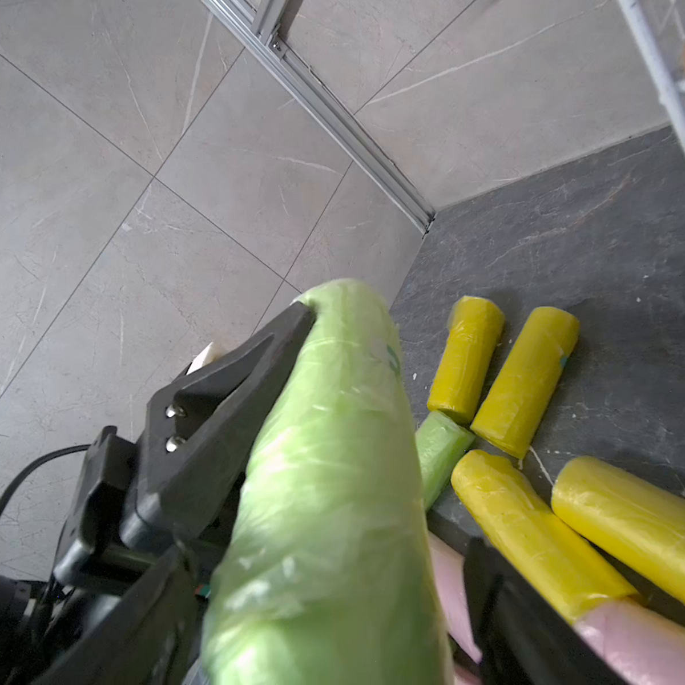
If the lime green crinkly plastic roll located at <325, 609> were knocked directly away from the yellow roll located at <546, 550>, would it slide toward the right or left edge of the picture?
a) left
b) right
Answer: a
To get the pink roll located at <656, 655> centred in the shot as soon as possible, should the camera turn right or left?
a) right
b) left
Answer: a
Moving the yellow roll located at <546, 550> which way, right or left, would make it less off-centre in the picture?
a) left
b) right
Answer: a
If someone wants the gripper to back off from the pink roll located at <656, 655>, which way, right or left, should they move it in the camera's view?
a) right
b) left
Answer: b
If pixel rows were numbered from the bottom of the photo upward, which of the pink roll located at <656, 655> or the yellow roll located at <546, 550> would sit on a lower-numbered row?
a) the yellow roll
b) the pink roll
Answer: b
